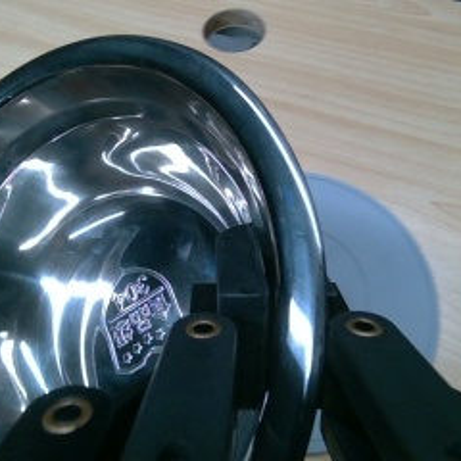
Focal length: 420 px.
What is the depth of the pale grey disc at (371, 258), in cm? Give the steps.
Physical size ~ 12.3 cm
Edges: (315, 173), (435, 354)
Size in the image = sqrt((435 - 315)**2 + (354 - 173)**2) = 217 px
Distance from the camera = focal length * physical size / size in the image = 420 * 12.3 / 217 = 23.8 cm
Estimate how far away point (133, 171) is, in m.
0.162
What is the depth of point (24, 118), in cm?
15.2
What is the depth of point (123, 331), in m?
0.159
